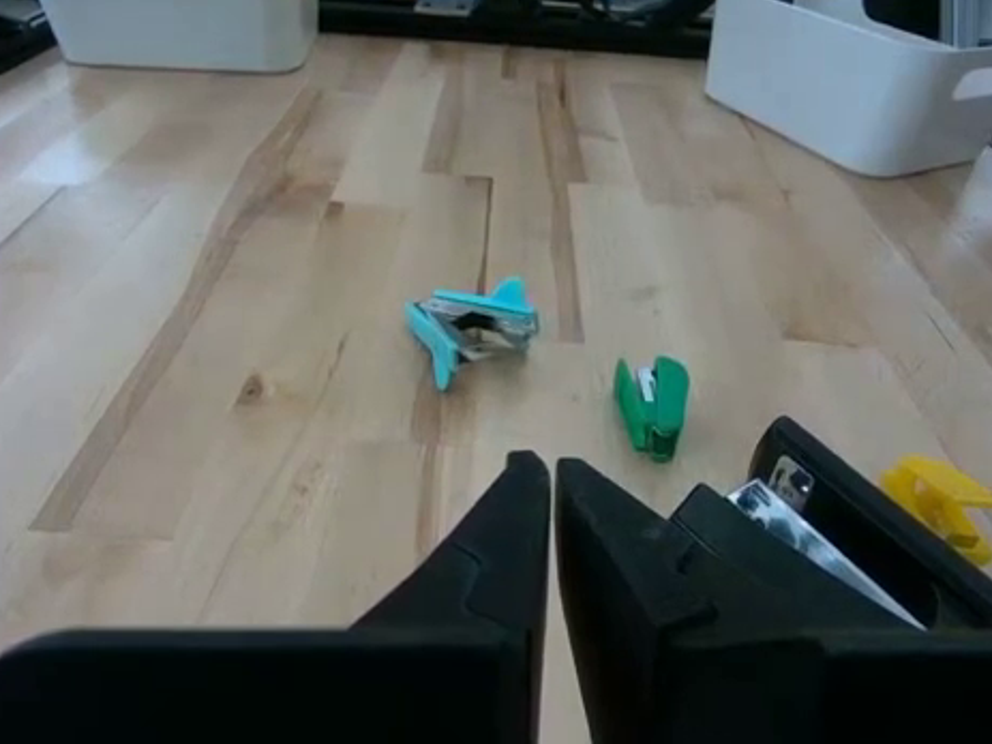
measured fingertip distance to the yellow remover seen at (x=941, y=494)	154 millimeters
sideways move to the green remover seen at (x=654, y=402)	right by 43 millimeters
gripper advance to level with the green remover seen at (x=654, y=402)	108 millimeters
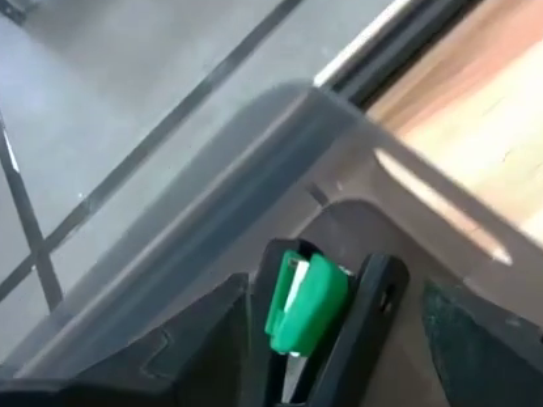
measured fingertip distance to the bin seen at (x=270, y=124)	123 millimeters
